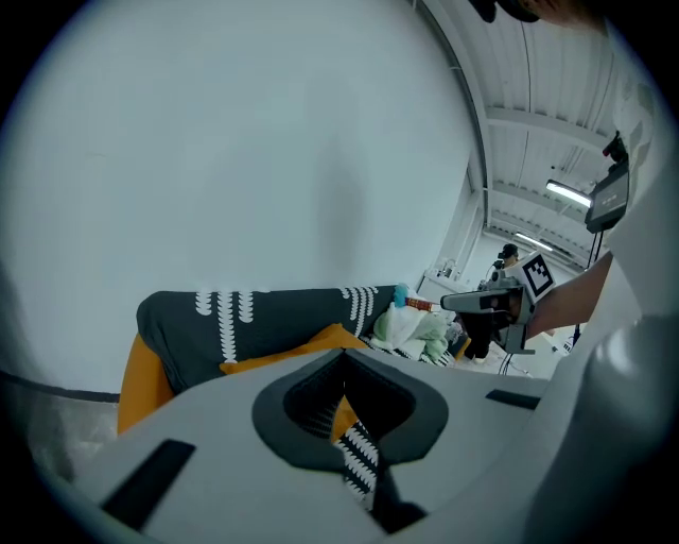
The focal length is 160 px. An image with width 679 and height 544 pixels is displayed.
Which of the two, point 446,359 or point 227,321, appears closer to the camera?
point 227,321

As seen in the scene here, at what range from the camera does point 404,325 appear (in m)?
0.89

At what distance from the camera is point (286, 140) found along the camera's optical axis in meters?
0.40

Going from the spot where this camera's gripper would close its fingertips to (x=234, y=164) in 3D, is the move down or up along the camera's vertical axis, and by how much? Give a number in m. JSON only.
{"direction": "up", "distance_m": 0.347}

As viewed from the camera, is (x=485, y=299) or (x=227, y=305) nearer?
(x=485, y=299)

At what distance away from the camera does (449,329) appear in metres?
1.00

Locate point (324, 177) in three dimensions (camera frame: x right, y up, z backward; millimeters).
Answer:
(-62, 337, -530)

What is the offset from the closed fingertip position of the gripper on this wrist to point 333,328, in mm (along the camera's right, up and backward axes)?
(-41, -200, -563)

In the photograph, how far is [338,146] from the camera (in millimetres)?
506

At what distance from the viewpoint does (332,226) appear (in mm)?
645

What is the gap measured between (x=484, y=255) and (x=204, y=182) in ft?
15.69

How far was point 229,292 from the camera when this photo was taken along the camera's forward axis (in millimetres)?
466

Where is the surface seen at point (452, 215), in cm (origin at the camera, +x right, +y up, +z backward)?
(124.6, 62.4, -152.9)

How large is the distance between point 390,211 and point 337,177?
15.91 inches

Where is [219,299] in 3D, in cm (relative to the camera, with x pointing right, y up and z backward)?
(-37.9, -8.8, -42.3)

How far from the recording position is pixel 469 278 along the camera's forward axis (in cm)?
331.0

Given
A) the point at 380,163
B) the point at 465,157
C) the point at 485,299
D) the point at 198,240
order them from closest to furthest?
the point at 485,299, the point at 198,240, the point at 380,163, the point at 465,157

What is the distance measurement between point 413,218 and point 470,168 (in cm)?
201.2

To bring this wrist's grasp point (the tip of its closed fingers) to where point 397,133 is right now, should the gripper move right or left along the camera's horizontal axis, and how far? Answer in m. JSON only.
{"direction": "right", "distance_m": 0.276}

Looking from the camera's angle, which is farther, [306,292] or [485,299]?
[306,292]

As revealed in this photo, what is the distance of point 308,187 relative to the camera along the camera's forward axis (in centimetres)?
51.1

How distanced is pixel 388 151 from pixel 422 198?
0.50m

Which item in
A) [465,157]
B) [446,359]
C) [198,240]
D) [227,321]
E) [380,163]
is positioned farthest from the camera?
[465,157]

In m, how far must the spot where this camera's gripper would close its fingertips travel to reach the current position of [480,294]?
0.23

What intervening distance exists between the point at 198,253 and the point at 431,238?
5.251 feet

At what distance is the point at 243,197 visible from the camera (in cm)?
39.7

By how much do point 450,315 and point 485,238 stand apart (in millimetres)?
3294
